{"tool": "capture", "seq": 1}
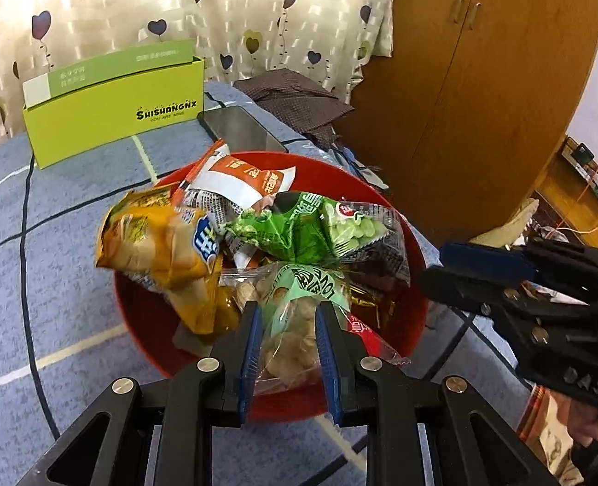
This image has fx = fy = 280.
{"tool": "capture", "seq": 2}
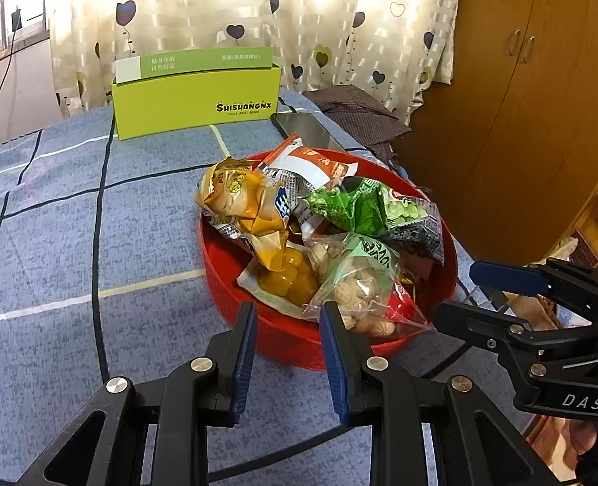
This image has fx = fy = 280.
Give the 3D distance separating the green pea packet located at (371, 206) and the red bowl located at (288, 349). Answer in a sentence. Between the green pea packet located at (371, 206) and the red bowl located at (288, 349), the distance is 0.108 m.
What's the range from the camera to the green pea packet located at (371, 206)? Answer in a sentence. The green pea packet located at (371, 206) lies at roughly 0.189 m from the camera.
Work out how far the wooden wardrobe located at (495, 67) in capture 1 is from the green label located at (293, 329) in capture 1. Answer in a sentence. From the wooden wardrobe located at (495, 67) in capture 1 to the green label located at (293, 329) in capture 1 it is 0.878 m.
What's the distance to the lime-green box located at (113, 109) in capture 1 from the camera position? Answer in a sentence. The lime-green box located at (113, 109) in capture 1 sits 0.288 m from the camera.
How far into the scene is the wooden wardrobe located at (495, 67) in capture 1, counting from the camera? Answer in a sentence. The distance between the lens and the wooden wardrobe located at (495, 67) in capture 1 is 0.539 m.
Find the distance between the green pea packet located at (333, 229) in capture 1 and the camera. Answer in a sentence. Along the camera's viewing axis, the green pea packet located at (333, 229) in capture 1 is 0.155 m out.
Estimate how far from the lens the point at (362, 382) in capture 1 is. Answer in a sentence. Looking through the camera, the point at (362, 382) in capture 1 is about 0.076 m away.
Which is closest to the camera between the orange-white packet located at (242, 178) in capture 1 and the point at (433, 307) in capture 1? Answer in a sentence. In the comparison between the orange-white packet located at (242, 178) in capture 1 and the point at (433, 307) in capture 1, the closer to the camera is the orange-white packet located at (242, 178) in capture 1.
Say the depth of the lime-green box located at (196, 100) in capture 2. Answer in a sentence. The depth of the lime-green box located at (196, 100) in capture 2 is 0.374 m.
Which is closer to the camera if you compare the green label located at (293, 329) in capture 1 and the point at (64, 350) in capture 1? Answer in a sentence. Of the green label located at (293, 329) in capture 1 and the point at (64, 350) in capture 1, nearest the camera position is the green label located at (293, 329) in capture 1.
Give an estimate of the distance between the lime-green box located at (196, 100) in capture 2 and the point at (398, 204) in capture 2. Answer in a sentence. The lime-green box located at (196, 100) in capture 2 and the point at (398, 204) in capture 2 sit about 0.348 m from each other.
